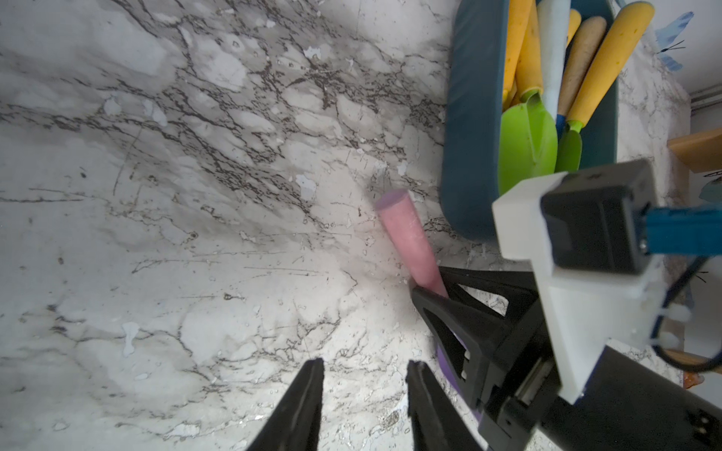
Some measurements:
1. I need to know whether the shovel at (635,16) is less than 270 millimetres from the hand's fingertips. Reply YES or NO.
NO.
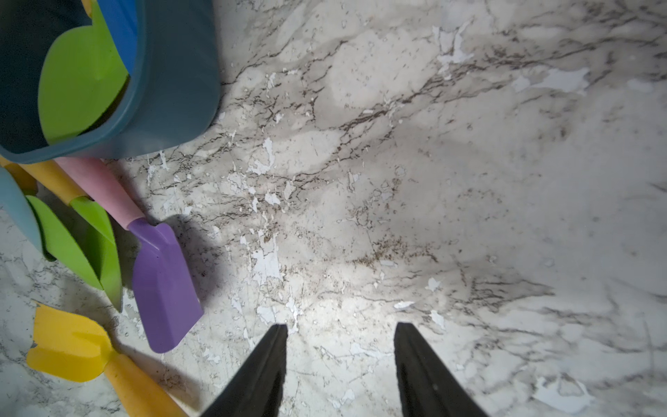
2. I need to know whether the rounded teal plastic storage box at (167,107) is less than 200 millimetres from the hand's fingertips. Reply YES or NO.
YES.
